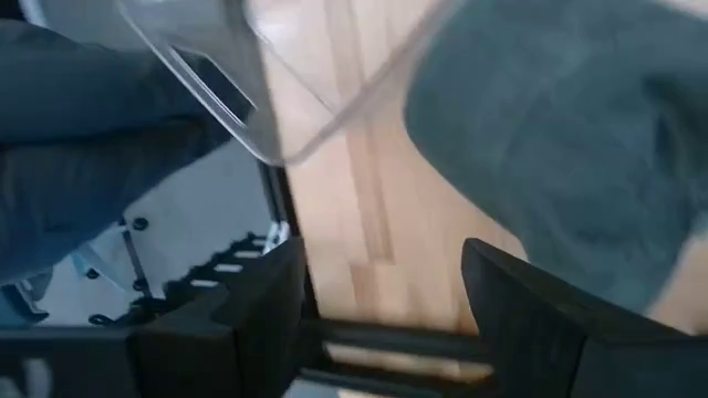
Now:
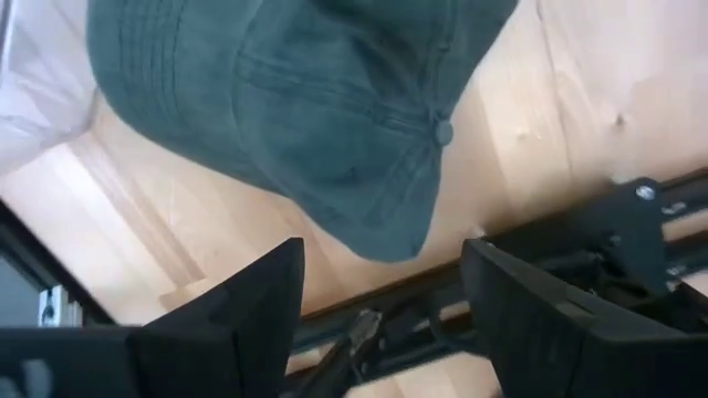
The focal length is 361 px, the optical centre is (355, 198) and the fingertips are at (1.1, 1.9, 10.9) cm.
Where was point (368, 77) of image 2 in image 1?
[653, 154]
